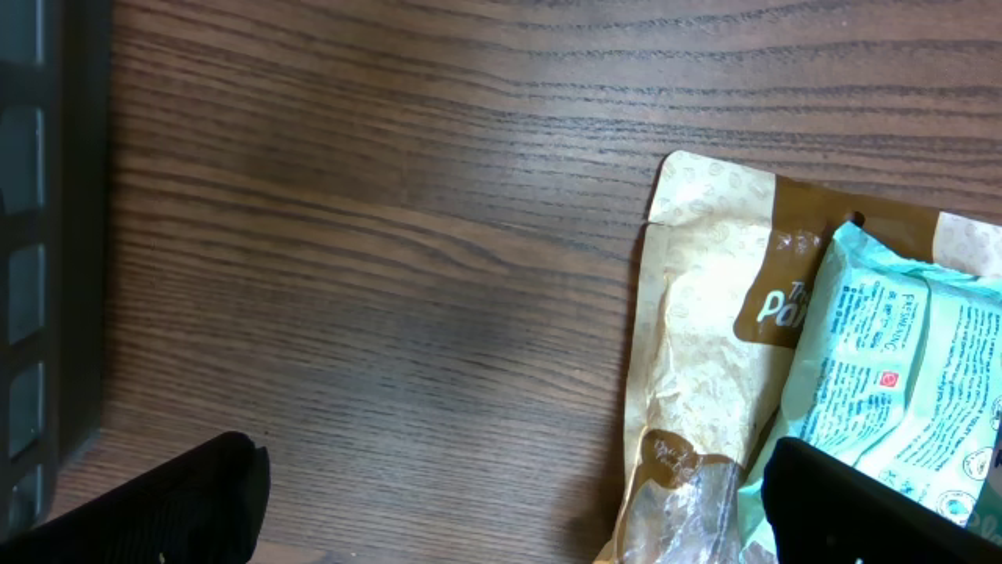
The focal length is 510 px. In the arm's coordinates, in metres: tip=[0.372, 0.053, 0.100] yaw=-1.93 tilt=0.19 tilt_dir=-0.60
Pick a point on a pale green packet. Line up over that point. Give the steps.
Pale green packet: pixel (893, 392)
Where the gripper would land: (487, 296)
Offset right in the image ≈ 0.140 m
Offset up in the image ≈ -0.023 m
Image right, in the arm's axes = (cos(yaw), sin(yaw)) = (cos(-1.93), sin(-1.93)) = (-0.352, -0.936)
Image up, in the arm's axes = (-sin(yaw), cos(yaw)) = (0.936, -0.352)
Move = offset right * image right + offset up * image up = 0.140 * (-0.352, -0.936) + (-0.023) * (0.936, -0.352) = (-0.071, -0.123) m
New position = tip + move = (0.372, 0.053) + (-0.071, -0.123) = (0.301, -0.070) m
Distance to move = sqrt((-0.071)^2 + (-0.123)^2) = 0.142 m
Lined up already (within 0.02 m)? 0.142 >= 0.02, so no
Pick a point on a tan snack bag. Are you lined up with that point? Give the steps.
Tan snack bag: pixel (742, 226)
Where the gripper would land: (487, 296)
Offset right in the image ≈ 0.094 m
Offset up in the image ≈ 0.030 m
Image right, in the arm's axes = (cos(yaw), sin(yaw)) = (cos(-1.93), sin(-1.93)) = (-0.352, -0.936)
Image up, in the arm's axes = (-sin(yaw), cos(yaw)) = (0.936, -0.352)
Move = offset right * image right + offset up * image up = 0.094 * (-0.352, -0.936) + 0.030 * (0.936, -0.352) = (-0.005, -0.099) m
New position = tip + move = (0.372, 0.053) + (-0.005, -0.099) = (0.367, -0.046) m
Distance to move = sqrt((-0.005)^2 + (-0.099)^2) = 0.099 m
Lined up (within 0.02 m)? 0.099 >= 0.02, so no
